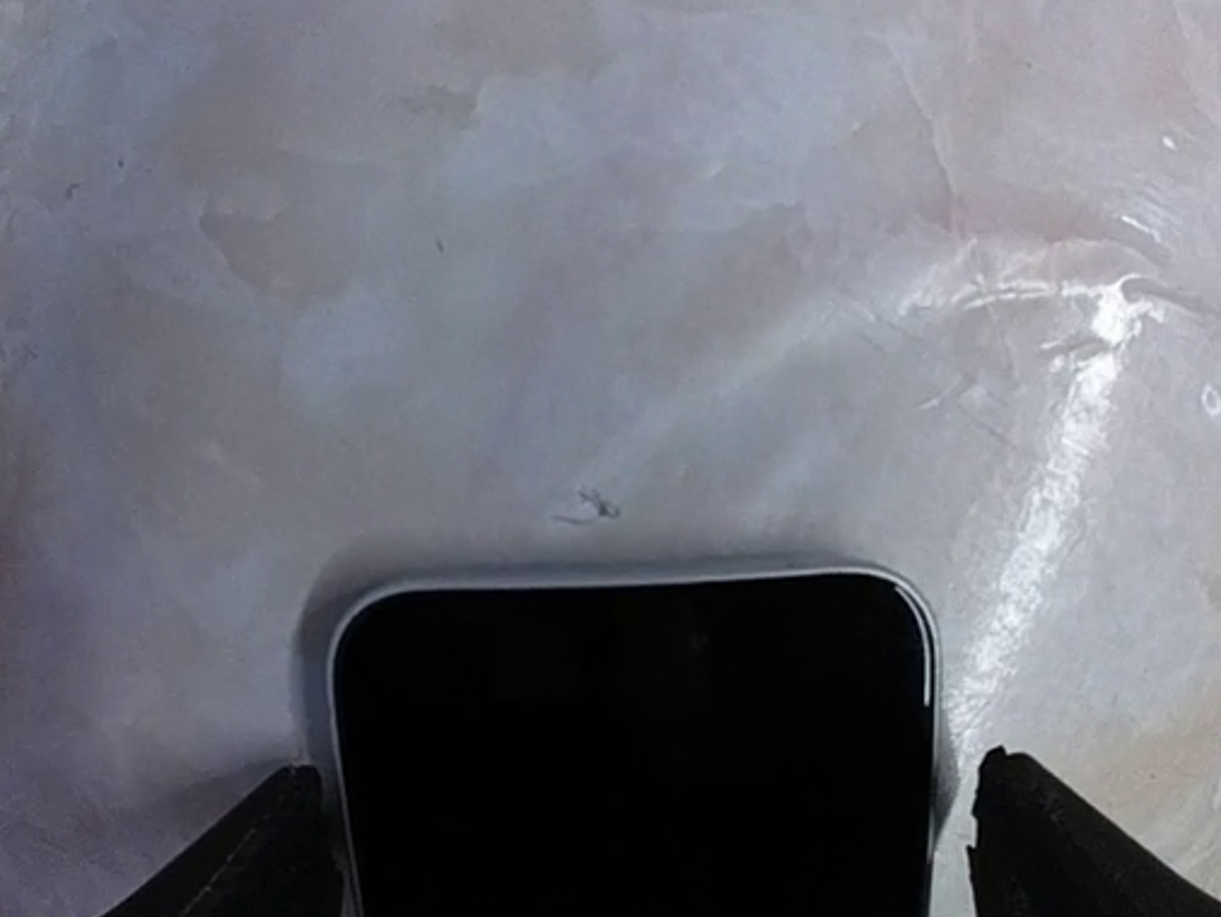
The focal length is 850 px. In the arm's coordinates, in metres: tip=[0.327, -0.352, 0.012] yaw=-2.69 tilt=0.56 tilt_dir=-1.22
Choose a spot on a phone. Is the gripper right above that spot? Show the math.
Phone: at (635, 768)
Spot straight below the gripper: (652, 814)
Error right in the picture: about -0.002 m
Error up in the picture: about 0.008 m
Picture right, in the arm's axes = (cos(yaw), sin(yaw)) = (cos(-2.69), sin(-2.69)) = (-0.900, -0.436)
Picture up, in the arm's axes = (-sin(yaw), cos(yaw)) = (0.436, -0.900)
Move = error right * picture right + error up * picture up = -0.002 * (-0.900, -0.436) + 0.008 * (0.436, -0.900) = (0.005, -0.006) m
Goal = tip + move = (0.327, -0.352) + (0.005, -0.006) = (0.332, -0.358) m
Length of the move = sqrt(0.005^2 + (-0.006)^2) = 0.008 m
Lined up (within 0.02 m)? 0.008 < 0.02, so yes
